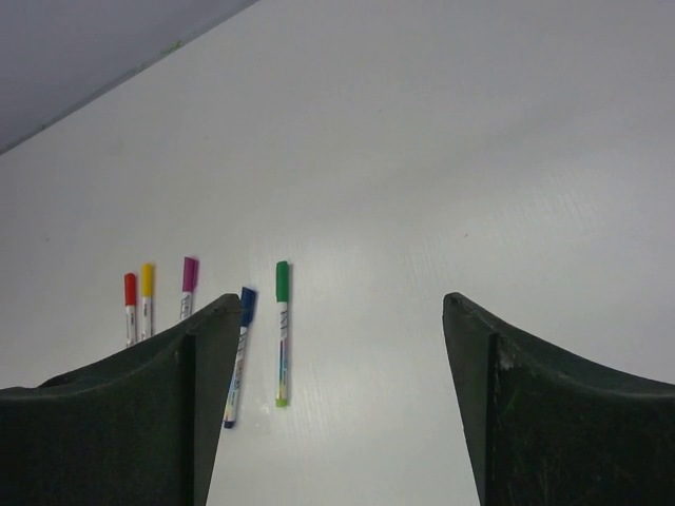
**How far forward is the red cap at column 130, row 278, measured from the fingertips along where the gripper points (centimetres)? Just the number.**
21.9

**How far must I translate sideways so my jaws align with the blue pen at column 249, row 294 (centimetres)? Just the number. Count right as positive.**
-9.7

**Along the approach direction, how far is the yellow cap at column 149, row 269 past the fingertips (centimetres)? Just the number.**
22.5

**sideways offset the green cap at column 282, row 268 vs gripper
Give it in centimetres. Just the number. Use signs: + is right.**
-6.3

